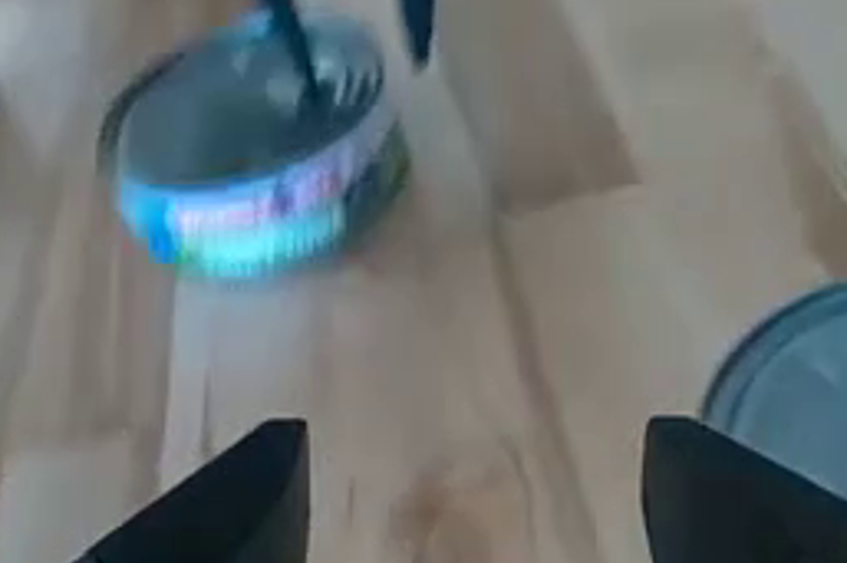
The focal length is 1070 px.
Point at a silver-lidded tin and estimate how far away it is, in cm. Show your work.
Pixel: (258, 166)
Endpoints: (117, 192), (386, 103)
Size in the image = sqrt((386 - 117)**2 + (192 - 103)**2) = 283 px
Actual size ~ 7.9 cm
Distance = focal length * actual size / size in the image = 1070 * 7.9 / 283 = 29.9 cm
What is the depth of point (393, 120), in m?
0.310
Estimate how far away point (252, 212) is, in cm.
28.7
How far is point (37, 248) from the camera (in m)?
0.336
